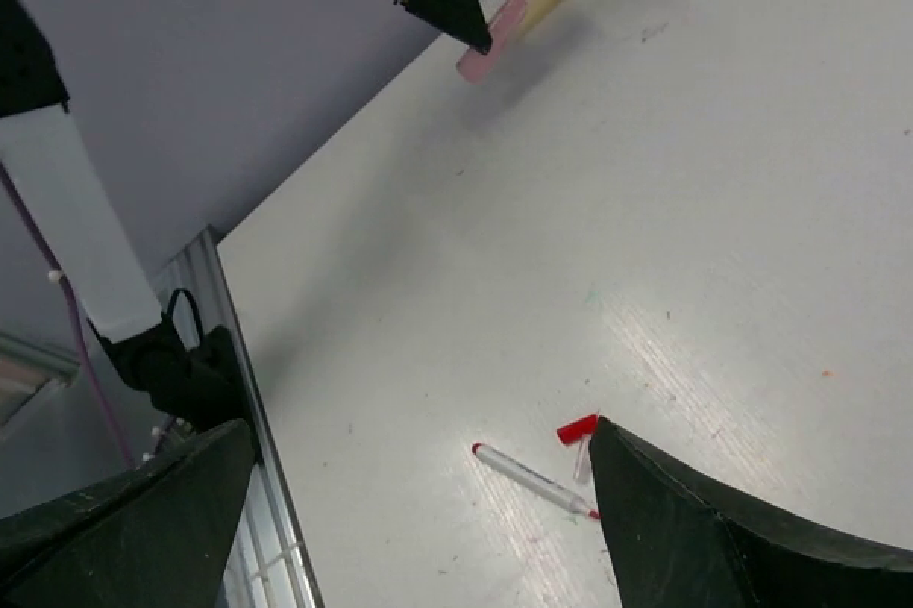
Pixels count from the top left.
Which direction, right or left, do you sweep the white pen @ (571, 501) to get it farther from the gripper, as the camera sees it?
Right.
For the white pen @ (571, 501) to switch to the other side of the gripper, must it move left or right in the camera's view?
Left.
